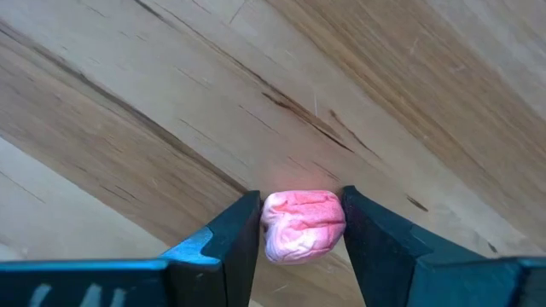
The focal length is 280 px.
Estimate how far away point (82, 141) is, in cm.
10.4
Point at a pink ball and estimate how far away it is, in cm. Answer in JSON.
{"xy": [302, 214], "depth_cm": 9.0}
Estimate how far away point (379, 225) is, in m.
0.07
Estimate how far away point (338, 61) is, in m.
0.09
